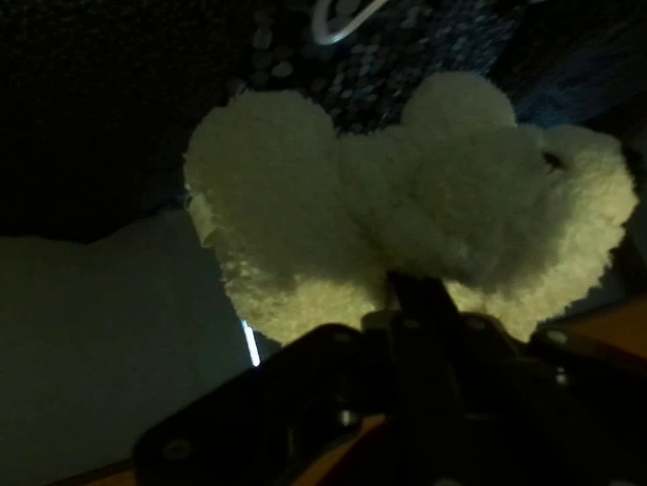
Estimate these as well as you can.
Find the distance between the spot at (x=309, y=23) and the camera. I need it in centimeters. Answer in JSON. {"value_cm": 84.5}
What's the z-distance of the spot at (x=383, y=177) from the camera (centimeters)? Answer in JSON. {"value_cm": 15.9}
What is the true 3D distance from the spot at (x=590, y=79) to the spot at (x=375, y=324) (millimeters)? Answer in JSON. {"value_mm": 1240}
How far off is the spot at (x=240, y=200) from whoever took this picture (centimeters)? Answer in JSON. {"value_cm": 16.0}
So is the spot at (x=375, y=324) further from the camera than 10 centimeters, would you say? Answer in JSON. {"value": true}
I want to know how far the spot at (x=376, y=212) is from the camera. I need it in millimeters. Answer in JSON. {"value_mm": 156}
